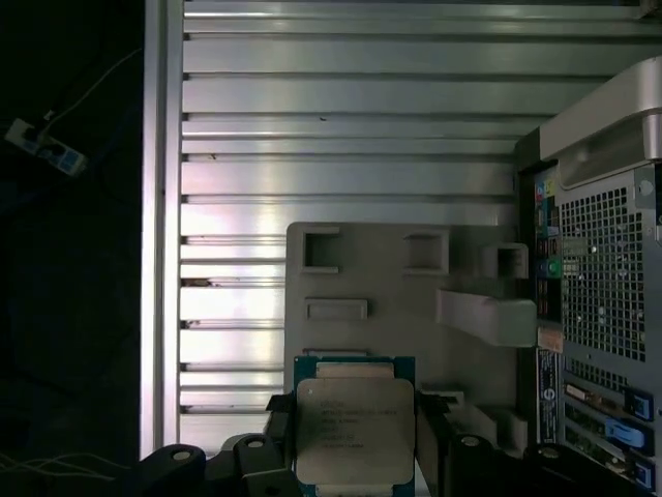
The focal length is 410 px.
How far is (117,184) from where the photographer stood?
118.5 centimetres

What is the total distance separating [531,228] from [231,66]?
32.1cm

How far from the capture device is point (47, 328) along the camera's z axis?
3.817ft

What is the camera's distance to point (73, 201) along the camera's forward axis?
1.177 m

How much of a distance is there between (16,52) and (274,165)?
4.255 ft

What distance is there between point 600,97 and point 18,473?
157.8 centimetres

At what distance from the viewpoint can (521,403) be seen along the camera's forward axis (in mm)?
374

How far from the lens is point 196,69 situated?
39.2 cm

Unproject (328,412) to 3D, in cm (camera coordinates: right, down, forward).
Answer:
(-0.1, 5.5, 14.2)

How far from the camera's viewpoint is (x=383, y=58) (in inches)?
15.56

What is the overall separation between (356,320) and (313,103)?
0.692 ft

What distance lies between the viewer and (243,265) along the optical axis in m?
0.388

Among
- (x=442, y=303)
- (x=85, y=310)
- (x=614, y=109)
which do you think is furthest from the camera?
(x=85, y=310)

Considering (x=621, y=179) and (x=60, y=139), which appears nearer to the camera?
(x=621, y=179)

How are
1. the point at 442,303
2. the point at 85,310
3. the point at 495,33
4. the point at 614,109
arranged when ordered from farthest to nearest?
the point at 85,310, the point at 495,33, the point at 442,303, the point at 614,109

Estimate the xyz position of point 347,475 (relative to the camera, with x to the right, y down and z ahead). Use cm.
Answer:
(0.6, 7.7, 14.2)

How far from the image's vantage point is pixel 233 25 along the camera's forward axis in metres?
0.394

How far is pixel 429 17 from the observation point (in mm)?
398

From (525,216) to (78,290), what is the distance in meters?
1.214

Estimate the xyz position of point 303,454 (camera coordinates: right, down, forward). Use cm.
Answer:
(-0.9, 6.9, 14.1)

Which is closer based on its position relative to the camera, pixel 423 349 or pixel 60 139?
pixel 423 349

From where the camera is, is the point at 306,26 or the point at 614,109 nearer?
the point at 614,109

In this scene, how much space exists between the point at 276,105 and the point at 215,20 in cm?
10.3
